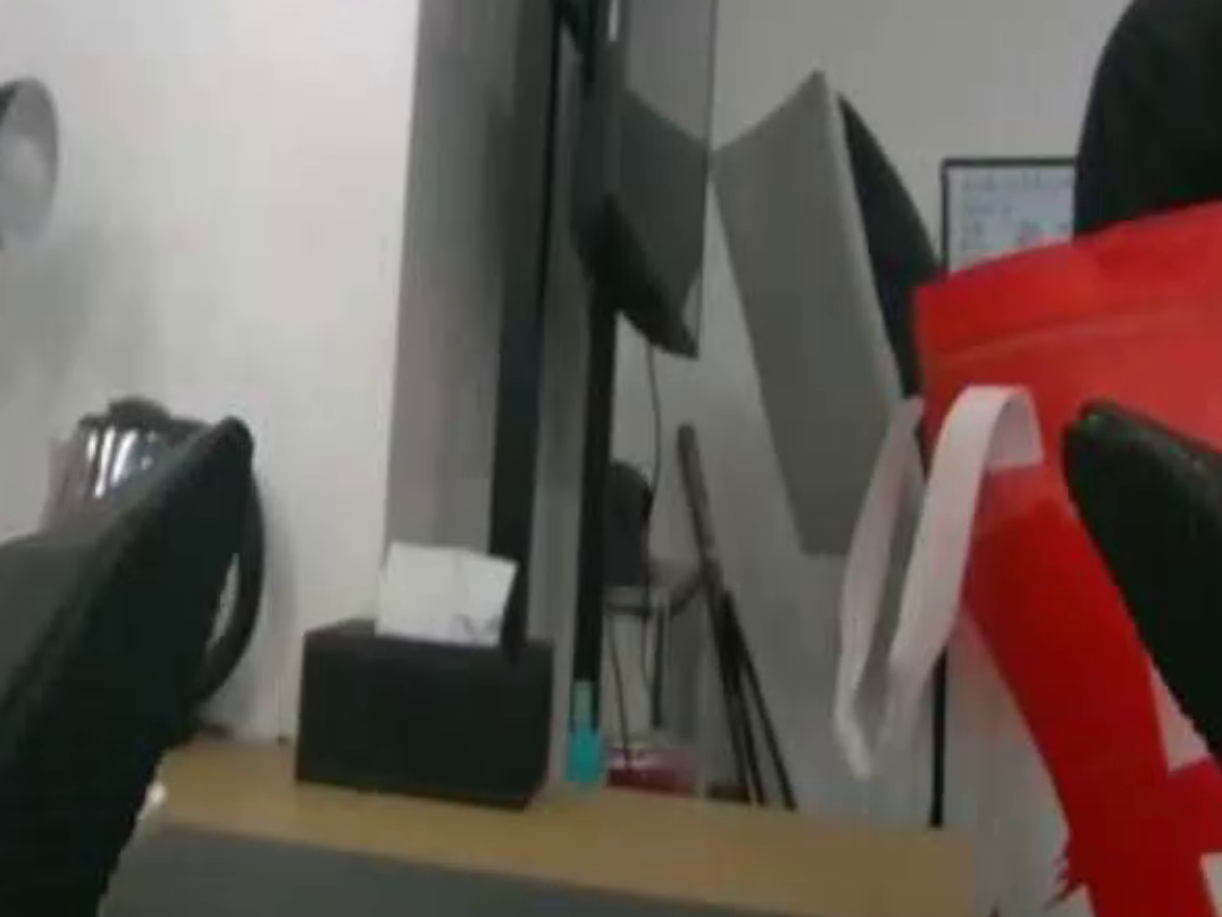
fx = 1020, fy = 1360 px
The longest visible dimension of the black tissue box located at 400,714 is 21 cm.
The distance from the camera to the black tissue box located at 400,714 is 85 cm.
